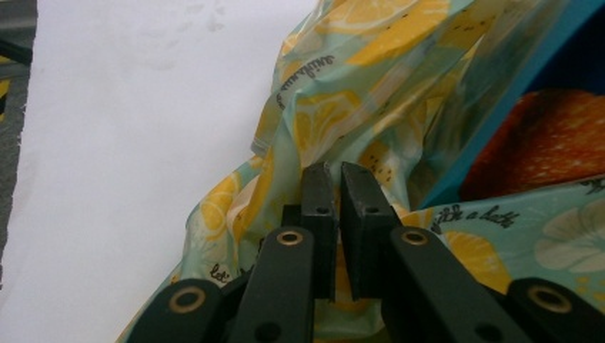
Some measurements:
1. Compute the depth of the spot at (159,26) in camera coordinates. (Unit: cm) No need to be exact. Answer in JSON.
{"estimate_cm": 23}
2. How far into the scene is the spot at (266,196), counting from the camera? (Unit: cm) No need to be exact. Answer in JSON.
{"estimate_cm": 10}
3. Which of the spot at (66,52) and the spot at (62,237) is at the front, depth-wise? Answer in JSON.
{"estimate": "spot at (62,237)"}
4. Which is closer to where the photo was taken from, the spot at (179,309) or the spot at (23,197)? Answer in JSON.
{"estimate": "spot at (179,309)"}
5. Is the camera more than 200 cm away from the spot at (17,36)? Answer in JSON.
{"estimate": false}
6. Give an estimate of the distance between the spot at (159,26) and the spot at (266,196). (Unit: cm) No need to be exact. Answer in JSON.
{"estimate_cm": 20}
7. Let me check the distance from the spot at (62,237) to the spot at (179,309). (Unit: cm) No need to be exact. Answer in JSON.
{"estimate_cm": 12}
